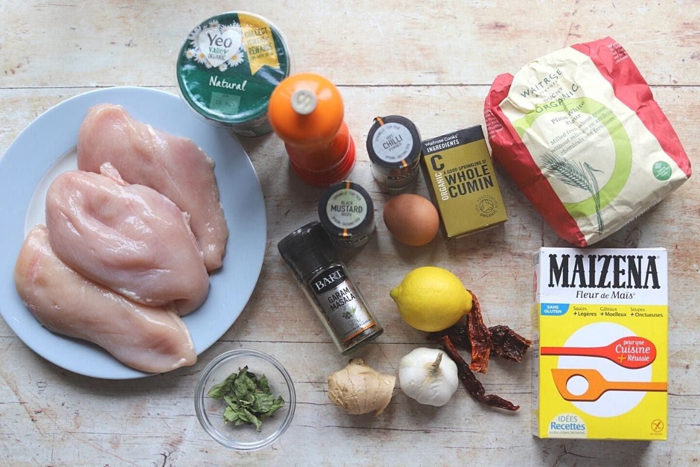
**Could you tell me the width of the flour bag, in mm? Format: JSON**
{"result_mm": 146}

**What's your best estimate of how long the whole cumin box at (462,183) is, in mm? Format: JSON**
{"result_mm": 94}

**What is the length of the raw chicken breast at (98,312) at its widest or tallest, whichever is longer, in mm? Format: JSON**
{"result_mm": 186}

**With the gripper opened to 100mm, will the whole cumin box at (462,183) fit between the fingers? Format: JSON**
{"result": true}

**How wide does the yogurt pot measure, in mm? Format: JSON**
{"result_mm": 99}

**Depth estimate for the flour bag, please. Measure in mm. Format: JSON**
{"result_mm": 645}

